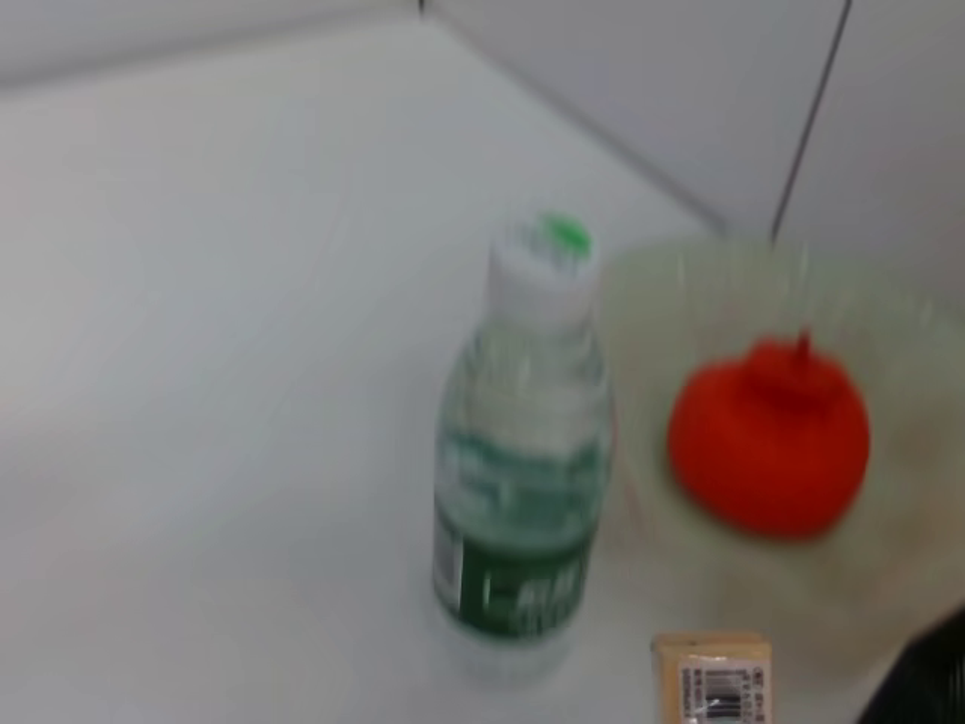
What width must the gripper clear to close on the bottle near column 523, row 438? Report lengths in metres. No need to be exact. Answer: 0.06
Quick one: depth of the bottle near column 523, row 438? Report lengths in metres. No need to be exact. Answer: 0.28
